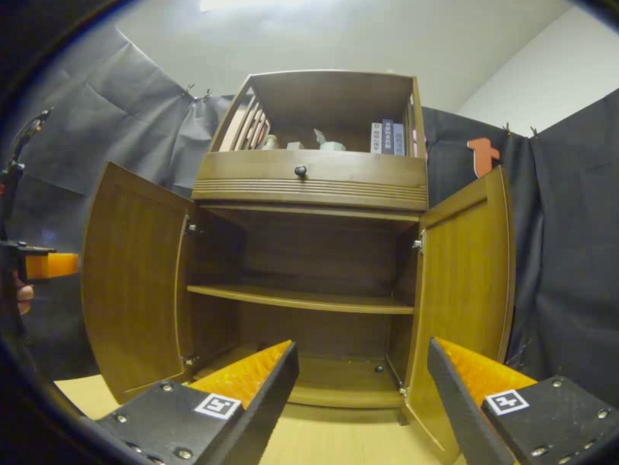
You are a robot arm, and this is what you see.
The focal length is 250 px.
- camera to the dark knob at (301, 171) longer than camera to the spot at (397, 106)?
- No.
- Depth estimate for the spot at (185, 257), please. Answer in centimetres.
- 55.3 cm.
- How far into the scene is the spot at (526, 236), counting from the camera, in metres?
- 0.767 m.
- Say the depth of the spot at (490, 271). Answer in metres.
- 0.226 m.
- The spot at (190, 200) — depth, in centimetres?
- 57.0 cm.
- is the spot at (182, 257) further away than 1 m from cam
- No.
